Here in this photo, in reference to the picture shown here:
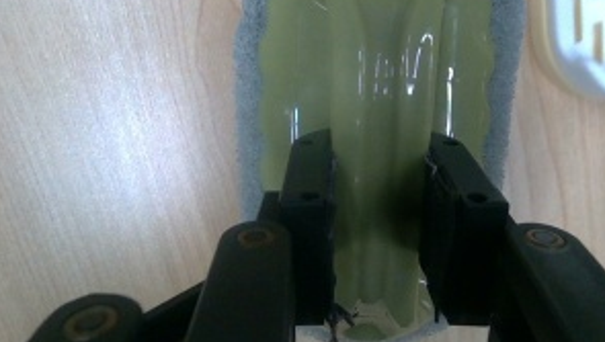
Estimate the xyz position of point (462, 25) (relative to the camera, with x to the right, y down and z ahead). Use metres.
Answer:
(0.036, -0.033, 0.097)

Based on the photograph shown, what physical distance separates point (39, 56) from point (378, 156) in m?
0.131

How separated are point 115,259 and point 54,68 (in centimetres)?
7.5

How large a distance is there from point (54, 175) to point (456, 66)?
0.479 ft

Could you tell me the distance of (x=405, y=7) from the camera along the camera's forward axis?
0.288ft

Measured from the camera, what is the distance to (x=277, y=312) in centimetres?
5.8

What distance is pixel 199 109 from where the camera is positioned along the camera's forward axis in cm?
16.8

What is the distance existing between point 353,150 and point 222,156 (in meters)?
0.091

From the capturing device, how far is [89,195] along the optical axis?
0.172 meters

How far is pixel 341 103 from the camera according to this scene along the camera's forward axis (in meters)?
0.092

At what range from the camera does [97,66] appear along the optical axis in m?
0.160

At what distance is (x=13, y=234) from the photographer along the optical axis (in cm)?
17.3

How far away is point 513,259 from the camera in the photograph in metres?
0.069

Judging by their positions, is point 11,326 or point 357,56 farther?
point 11,326

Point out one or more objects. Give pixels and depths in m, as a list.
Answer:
- green scrub brush (378, 58): 0.089 m

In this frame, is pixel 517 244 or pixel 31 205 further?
pixel 31 205

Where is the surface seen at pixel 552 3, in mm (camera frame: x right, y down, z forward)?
(95, -64, 160)

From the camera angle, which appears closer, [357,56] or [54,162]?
[357,56]
